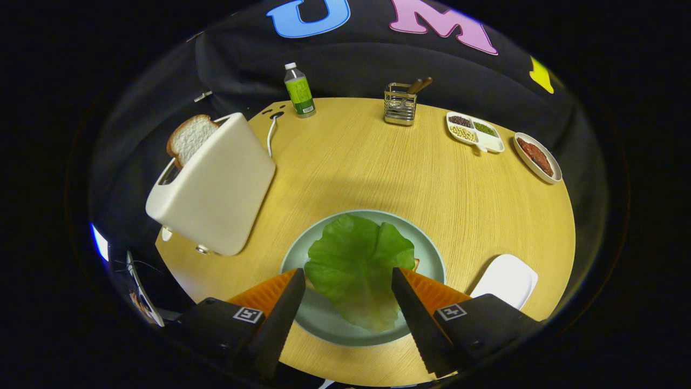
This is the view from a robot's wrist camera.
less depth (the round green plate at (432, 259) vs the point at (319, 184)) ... round green plate at (432, 259)
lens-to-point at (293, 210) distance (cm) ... 29.5
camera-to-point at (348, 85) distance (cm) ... 50.7
